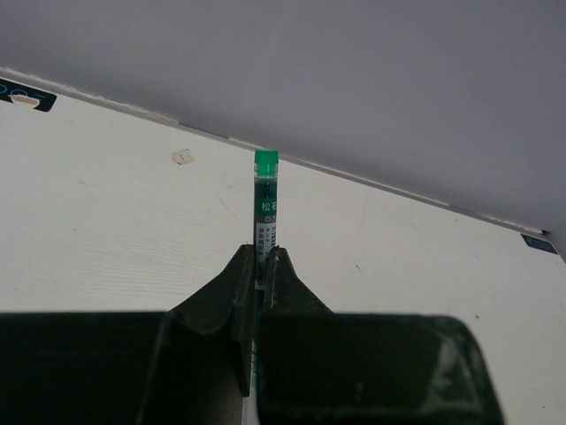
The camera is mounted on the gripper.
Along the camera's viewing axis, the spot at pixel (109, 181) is 0.369 m out.
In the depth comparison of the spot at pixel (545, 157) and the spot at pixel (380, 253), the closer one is the spot at pixel (380, 253).
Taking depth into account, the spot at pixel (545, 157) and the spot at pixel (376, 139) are 0.331 m apart.
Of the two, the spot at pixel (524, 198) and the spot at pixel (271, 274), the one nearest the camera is the spot at pixel (271, 274).
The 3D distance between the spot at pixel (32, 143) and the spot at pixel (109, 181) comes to 0.085 m.
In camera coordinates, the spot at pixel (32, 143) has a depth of 0.357 m.
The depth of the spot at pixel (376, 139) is 0.554 m.
